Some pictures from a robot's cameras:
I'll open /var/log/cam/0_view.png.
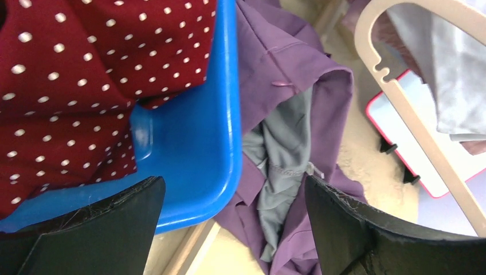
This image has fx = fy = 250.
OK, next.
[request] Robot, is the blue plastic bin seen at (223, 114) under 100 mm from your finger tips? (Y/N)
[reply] Y
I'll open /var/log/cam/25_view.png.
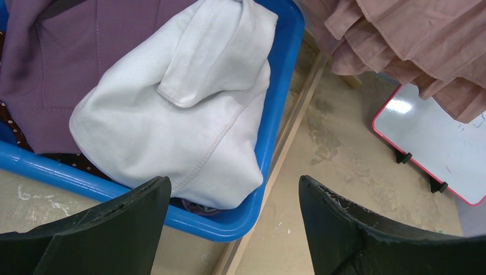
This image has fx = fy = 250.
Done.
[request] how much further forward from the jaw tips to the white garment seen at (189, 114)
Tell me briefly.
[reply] Around 99 mm to go.
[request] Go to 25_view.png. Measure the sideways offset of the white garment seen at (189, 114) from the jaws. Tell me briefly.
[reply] About 48 mm left, I think.
